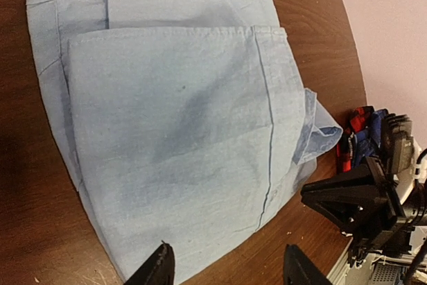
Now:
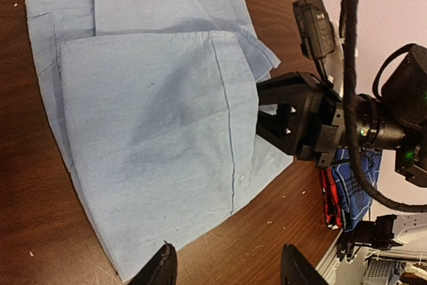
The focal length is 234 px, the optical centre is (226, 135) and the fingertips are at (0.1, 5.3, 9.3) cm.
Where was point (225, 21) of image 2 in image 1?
[253, 16]
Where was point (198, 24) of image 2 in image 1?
[224, 18]
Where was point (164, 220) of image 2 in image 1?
[188, 243]
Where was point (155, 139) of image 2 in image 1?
[184, 155]
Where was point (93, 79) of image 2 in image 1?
[110, 81]
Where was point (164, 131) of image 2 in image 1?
[195, 146]
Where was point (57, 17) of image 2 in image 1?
[62, 5]
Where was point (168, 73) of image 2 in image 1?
[202, 75]
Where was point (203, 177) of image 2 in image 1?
[236, 198]
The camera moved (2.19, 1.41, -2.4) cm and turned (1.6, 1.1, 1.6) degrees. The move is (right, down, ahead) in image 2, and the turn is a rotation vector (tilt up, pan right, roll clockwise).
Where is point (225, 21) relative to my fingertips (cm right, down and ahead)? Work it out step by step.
Match in image 1: (253, 16)
Lens distortion: too large to triangulate
Depth by eye ≈ 26.0 cm
Right of the camera ≈ -0.1 cm
Down from the camera ≈ -13.8 cm
From the fingertips = (right, down, depth) − fingertips = (-0.1, -13.8, 26.0) − (0.1, 5.3, 9.3) = (-0.2, -19.1, 16.7) cm
Between the fingers? no
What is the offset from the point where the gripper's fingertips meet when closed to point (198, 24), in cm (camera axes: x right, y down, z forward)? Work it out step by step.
Match in image 1: (224, 18)
Lens distortion: too large to triangulate
Depth by eye ≈ 22.5 cm
Right of the camera ≈ -2.9 cm
Down from the camera ≈ -11.6 cm
From the fingertips = (right, down, depth) − fingertips = (-2.9, -11.6, 22.5) − (0.1, 5.3, 9.3) = (-3.0, -16.9, 13.2) cm
Between the fingers? no
